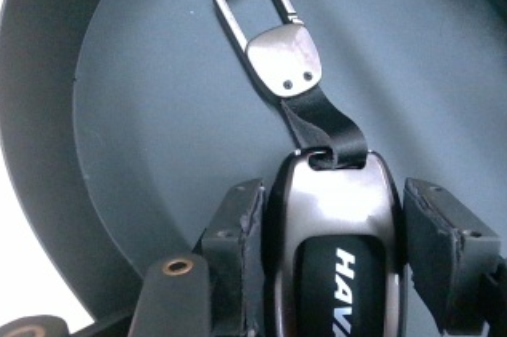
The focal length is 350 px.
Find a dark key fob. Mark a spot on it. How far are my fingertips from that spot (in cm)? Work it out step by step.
Where the fingertips would meet: at (332, 206), depth ≈ 11.2 cm
Dark key fob: at (331, 230), depth ≈ 8.0 cm
Ahead = object depth - fingertip depth = 8.0 - 11.2 = -3.2 cm
Right of the fingertips ≈ -0.3 cm
Down from the fingertips ≈ 0.4 cm
Straight-line distance = √(ahead² + right² + down²) = √((-3.2)² + (-0.3)² + 0.4²) = 3.2 cm
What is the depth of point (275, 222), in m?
0.081
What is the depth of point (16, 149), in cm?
8.0
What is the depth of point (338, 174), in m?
0.080
